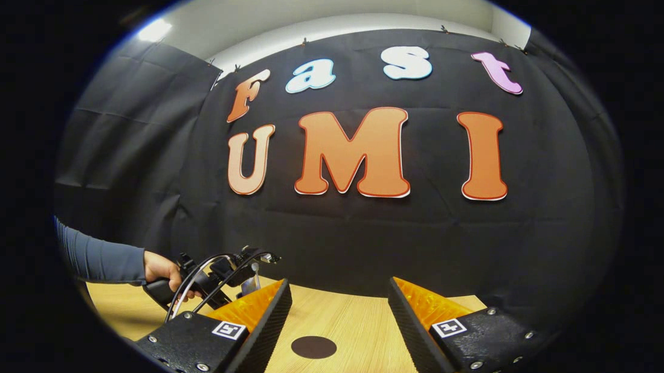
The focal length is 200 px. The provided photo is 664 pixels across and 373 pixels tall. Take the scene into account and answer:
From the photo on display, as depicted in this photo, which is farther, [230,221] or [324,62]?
[230,221]

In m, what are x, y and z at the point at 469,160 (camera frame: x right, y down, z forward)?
(0.365, -0.085, 0.418)

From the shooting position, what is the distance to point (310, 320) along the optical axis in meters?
0.379

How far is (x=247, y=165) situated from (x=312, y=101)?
1.266 ft

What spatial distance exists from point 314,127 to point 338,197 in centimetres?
27.1

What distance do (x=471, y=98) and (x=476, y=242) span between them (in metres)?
0.482

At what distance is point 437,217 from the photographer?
17.81 inches

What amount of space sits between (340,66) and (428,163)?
1.707 ft

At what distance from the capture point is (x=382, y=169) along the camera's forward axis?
51.3 centimetres

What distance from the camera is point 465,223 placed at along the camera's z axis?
0.419m

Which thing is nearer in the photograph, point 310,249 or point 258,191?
point 310,249

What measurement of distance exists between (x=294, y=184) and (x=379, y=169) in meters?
0.281

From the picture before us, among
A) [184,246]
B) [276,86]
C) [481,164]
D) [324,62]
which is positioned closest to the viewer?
[481,164]

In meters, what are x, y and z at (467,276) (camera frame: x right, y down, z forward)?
(0.402, 0.294, 0.406)

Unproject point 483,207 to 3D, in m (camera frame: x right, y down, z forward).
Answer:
(0.404, 0.055, 0.398)

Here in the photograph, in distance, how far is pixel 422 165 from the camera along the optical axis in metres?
0.472

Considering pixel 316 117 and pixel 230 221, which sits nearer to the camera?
pixel 316 117

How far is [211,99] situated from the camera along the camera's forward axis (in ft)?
2.890

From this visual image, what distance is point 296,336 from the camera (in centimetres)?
29.9

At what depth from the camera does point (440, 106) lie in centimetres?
45.4

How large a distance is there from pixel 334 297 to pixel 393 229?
1.043 feet

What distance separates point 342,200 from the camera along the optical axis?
562 mm

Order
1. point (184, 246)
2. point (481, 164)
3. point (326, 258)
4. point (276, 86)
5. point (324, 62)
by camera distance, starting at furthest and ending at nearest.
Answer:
point (184, 246) → point (276, 86) → point (324, 62) → point (326, 258) → point (481, 164)
